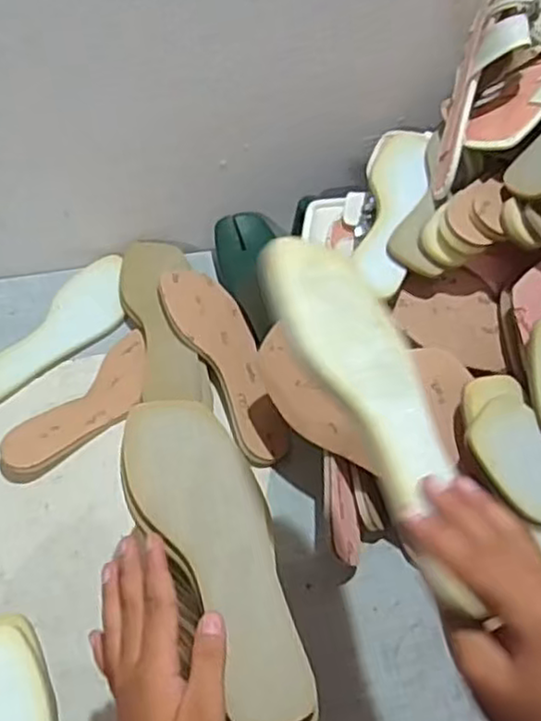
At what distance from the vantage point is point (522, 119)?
59.1cm

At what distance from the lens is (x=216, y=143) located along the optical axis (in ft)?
2.486

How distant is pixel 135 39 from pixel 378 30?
23.5cm

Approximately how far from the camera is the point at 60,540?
637 millimetres

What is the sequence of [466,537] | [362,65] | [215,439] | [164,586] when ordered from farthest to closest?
1. [362,65]
2. [215,439]
3. [164,586]
4. [466,537]

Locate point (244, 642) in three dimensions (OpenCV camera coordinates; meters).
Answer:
(-0.016, 0.172, 0.419)

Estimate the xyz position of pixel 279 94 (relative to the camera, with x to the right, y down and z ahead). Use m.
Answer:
(0.010, -0.271, 0.721)

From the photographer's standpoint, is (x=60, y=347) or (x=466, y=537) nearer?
(x=466, y=537)

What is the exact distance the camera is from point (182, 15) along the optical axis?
2.068 ft

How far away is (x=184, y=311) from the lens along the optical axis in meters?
0.751

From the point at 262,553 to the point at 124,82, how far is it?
1.539ft

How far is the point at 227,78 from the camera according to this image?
69.5cm

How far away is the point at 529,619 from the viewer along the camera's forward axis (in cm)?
31.5

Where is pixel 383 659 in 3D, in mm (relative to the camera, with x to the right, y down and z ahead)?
(96, 253, 582)

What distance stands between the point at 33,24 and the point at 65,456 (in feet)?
1.289

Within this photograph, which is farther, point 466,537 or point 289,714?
point 289,714

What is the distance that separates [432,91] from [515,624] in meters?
0.595

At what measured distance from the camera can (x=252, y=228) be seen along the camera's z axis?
833 millimetres

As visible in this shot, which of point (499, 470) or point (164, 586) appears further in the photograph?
point (499, 470)

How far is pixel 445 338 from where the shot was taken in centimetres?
62.4

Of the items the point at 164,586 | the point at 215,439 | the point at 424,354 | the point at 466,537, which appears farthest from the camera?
the point at 424,354

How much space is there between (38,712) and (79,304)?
446 millimetres

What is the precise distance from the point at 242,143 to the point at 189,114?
0.232 ft
